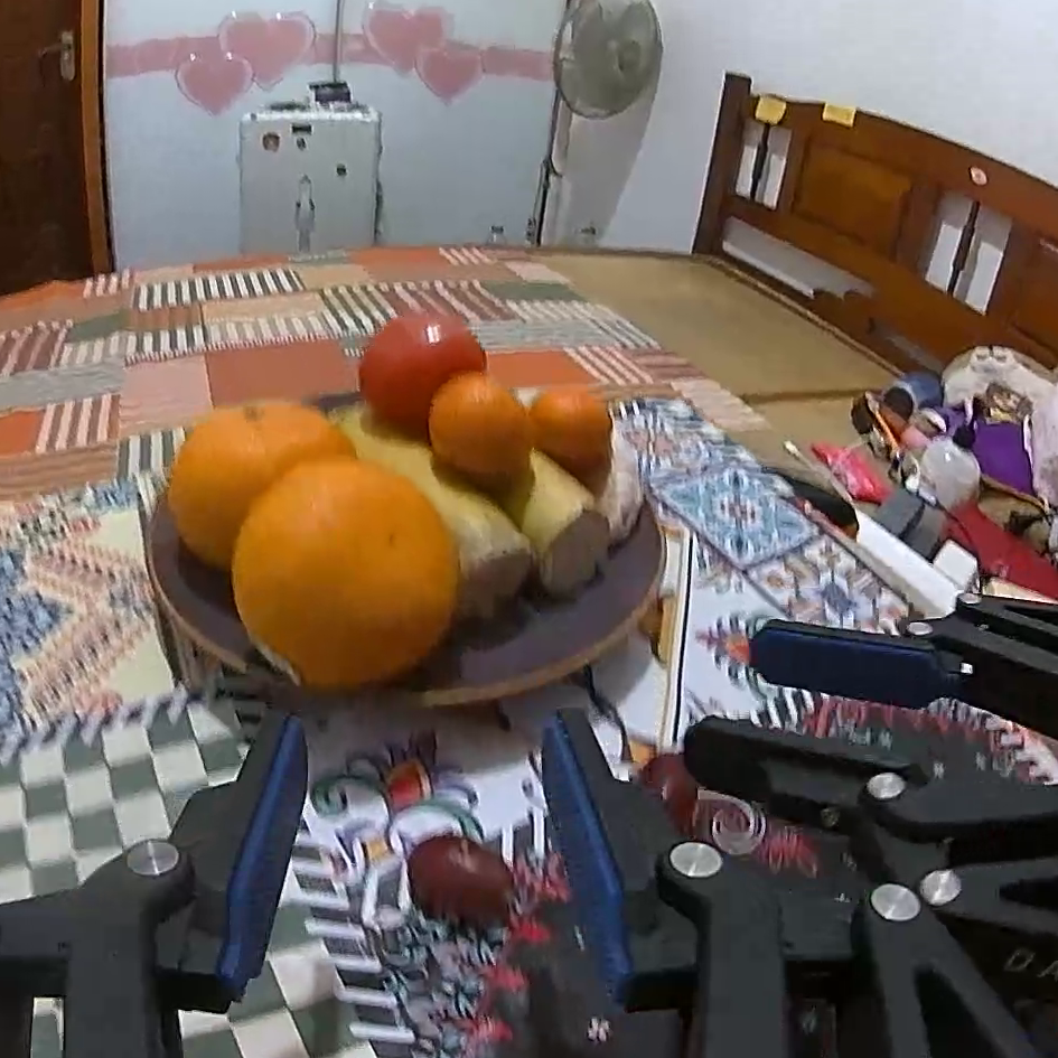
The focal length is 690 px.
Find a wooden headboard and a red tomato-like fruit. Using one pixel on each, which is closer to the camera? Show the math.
Wooden headboard: at (958, 249), depth: about 95.0 cm
Red tomato-like fruit: at (411, 359), depth: about 24.6 cm
Compare the depths: 24.6 < 95.0
Closer: red tomato-like fruit
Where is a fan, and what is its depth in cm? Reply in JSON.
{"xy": [609, 36], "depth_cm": 139.0}
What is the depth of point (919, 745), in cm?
20.6
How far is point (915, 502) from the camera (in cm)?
57.5
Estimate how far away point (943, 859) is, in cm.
8.6
